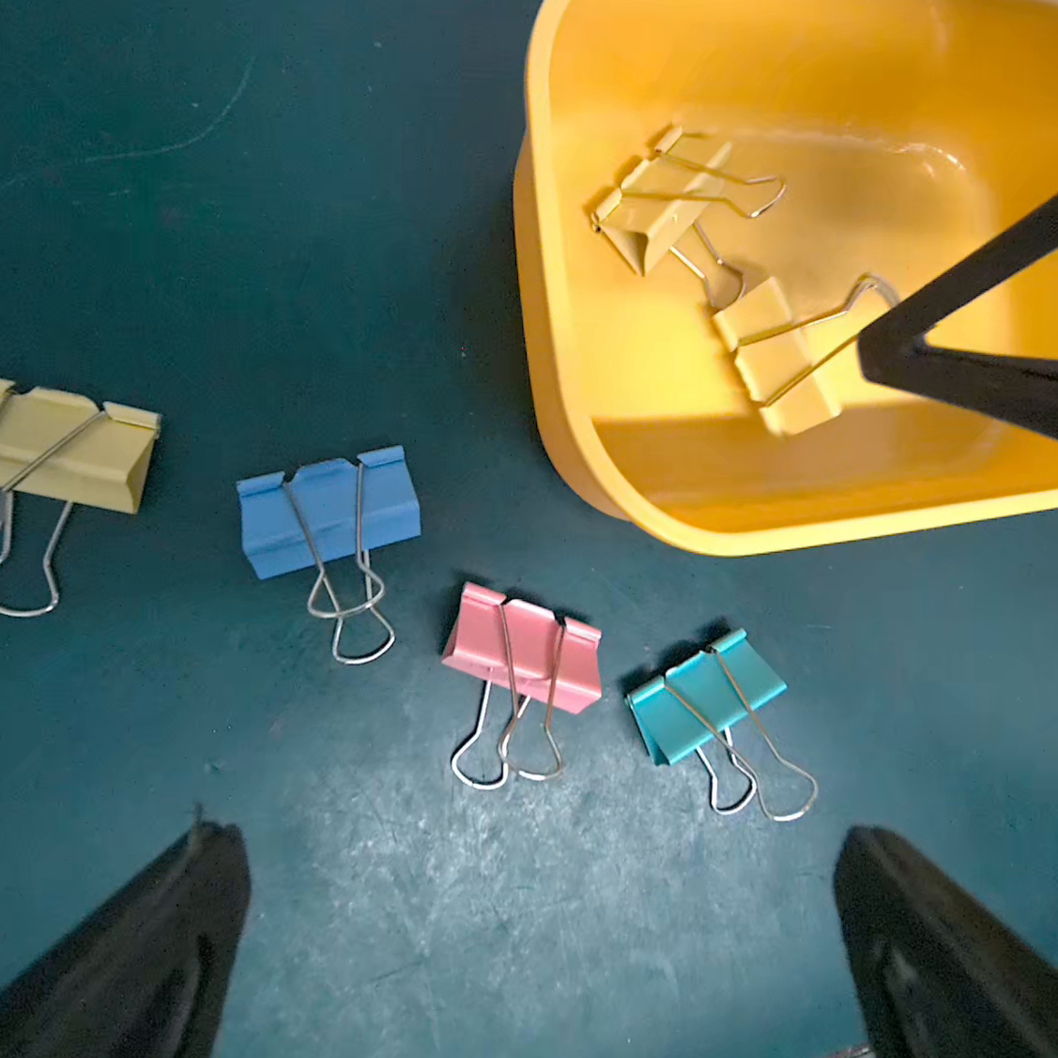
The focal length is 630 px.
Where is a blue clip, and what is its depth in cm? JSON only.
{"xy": [323, 487], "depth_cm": 19.5}
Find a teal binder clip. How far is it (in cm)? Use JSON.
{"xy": [724, 682], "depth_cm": 23.2}
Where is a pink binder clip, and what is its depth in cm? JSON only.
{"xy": [511, 644], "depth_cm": 20.5}
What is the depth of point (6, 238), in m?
0.182
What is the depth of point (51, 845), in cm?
17.8
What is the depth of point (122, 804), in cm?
18.4
